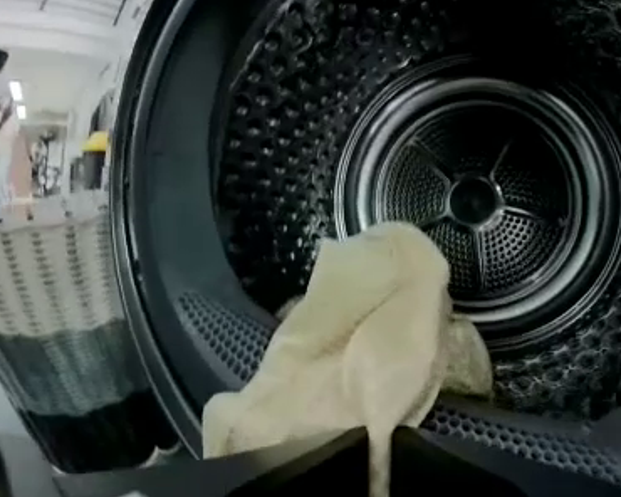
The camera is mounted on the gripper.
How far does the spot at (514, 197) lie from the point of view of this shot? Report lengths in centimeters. 36.5 cm.
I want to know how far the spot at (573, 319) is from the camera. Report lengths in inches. 10.5 in.
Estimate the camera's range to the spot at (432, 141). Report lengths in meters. 0.454 m.
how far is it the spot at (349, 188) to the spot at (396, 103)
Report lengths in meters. 0.194 m.
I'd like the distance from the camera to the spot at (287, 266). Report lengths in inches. 16.5 in.
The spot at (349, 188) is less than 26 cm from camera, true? Nope.
